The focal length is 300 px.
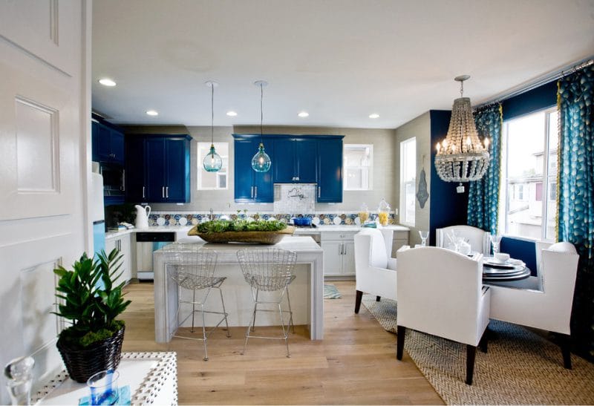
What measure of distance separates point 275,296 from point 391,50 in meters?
2.58

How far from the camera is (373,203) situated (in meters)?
5.64

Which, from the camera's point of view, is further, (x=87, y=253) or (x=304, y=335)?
(x=304, y=335)

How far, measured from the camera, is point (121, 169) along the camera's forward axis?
496 cm

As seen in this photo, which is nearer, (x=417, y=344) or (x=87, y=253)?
(x=87, y=253)

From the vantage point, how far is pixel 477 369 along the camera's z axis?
242cm

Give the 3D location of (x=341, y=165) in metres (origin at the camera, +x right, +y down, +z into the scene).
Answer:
(0.80, -0.67, 5.30)

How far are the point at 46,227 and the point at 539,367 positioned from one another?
11.4ft

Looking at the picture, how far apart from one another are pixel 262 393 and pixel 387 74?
120 inches

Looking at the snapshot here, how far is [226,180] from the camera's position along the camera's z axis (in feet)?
18.0

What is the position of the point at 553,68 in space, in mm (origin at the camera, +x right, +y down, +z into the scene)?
(2466, -1292, 2875)

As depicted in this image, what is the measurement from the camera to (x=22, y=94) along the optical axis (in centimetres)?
108

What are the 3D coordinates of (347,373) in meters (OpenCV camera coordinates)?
(0.40, 1.35, 2.37)

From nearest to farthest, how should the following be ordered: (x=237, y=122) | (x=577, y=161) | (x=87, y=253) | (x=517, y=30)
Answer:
1. (x=87, y=253)
2. (x=517, y=30)
3. (x=577, y=161)
4. (x=237, y=122)

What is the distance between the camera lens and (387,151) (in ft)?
18.4

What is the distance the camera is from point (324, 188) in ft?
17.4

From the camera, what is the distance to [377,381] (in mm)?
2277

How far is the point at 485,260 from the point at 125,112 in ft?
16.4

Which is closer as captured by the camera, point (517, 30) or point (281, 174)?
point (517, 30)

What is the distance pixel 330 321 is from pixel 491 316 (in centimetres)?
155

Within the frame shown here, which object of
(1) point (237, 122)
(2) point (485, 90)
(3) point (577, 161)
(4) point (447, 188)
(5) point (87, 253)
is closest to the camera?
(5) point (87, 253)

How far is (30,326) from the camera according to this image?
3.94 ft

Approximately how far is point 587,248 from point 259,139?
4.34 meters
